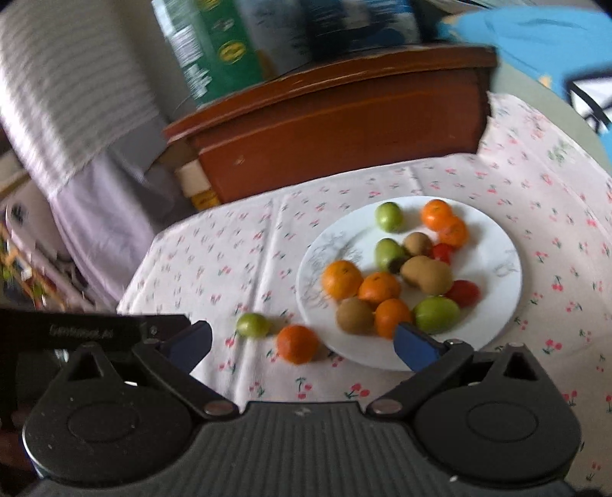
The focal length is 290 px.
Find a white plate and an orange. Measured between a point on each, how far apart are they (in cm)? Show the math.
White plate: pixel (497, 237), depth: about 22.3 cm
Orange: pixel (298, 343), depth: about 20.6 cm
Gap in the image plane: about 20.5 cm
Depth gap = 22.3 - 20.6 = 1.7 cm
Total distance = sqrt(gap in the image plane^2 + depth gap^2) = sqrt(20.5^2 + 1.7^2) = 20.6 cm
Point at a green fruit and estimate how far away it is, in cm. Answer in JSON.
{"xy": [253, 325], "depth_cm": 23.8}
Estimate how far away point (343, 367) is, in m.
0.204
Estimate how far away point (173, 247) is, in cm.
43.2
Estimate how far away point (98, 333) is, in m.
0.119
